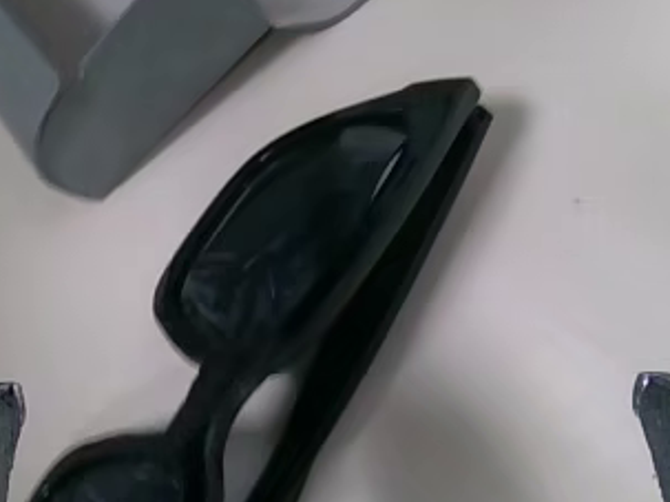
Say which is nearer to the lens: pixel (x=215, y=7) or pixel (x=525, y=275).
pixel (x=525, y=275)
What distance is pixel (x=158, y=348) from the camera at in centimeters?
16.8
How far off is pixel (x=509, y=421) from whoever took this picture in centimeters?
14.1
the depth at pixel (x=505, y=496) in centimeters?
13.4
How far from the camera would you say pixel (x=445, y=408) is in centimeters?
14.5
what is distance of pixel (x=346, y=352) to the camera
Measure in centimeters.
14.9
